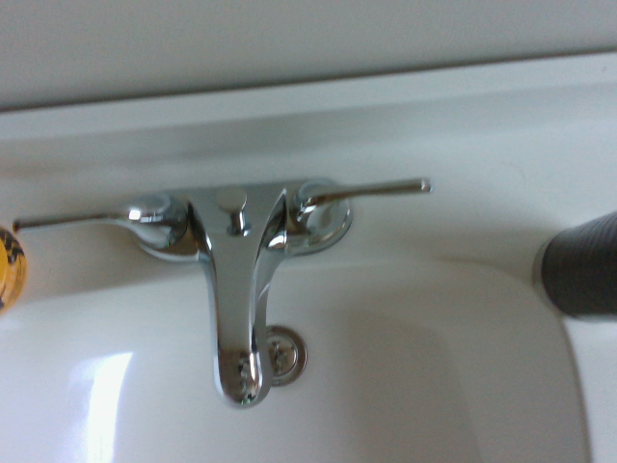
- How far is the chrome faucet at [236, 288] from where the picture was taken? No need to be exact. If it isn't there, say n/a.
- 320 millimetres.
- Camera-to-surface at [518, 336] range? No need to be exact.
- 375 millimetres.
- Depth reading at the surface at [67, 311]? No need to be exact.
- 379 millimetres.
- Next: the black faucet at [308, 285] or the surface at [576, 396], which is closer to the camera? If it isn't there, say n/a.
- n/a
